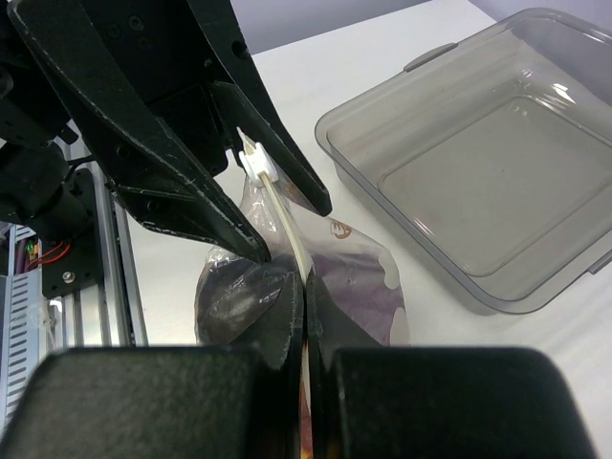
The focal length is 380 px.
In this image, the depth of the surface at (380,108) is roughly 0.479 metres.
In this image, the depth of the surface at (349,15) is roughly 0.746 metres.
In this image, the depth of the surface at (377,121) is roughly 0.496 metres.
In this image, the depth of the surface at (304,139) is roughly 0.557 metres.
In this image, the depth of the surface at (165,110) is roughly 0.177 metres.
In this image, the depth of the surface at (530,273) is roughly 0.416 metres.
